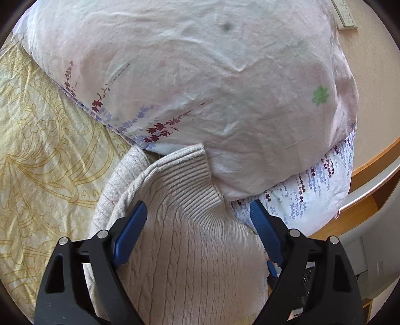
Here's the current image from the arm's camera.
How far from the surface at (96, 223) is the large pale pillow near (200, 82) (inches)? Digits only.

5.2

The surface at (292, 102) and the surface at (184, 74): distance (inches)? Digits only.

3.5

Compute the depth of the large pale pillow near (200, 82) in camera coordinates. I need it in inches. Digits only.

3.7

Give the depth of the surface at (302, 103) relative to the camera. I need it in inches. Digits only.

4.2

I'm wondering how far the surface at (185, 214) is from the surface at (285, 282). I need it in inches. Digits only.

5.9

